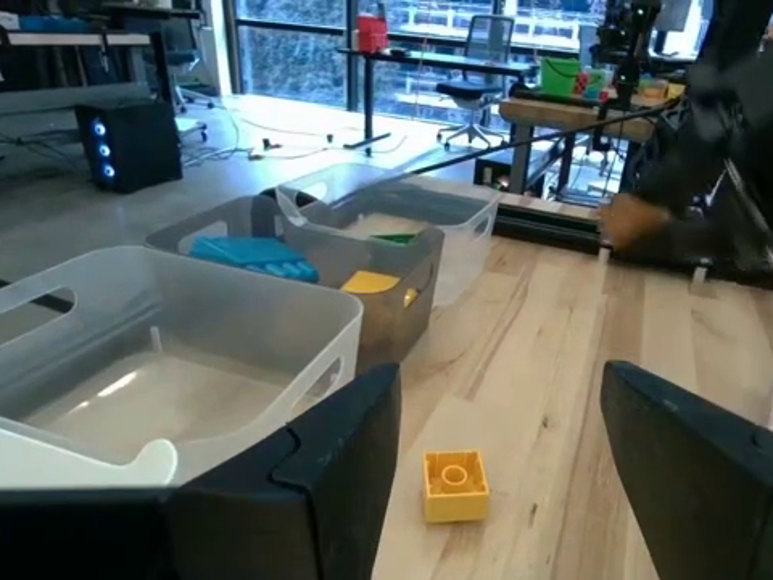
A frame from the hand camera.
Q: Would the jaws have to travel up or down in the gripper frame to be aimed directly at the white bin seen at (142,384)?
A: down
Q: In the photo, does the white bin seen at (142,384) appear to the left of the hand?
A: yes
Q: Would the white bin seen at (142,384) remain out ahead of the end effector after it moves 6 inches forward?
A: yes
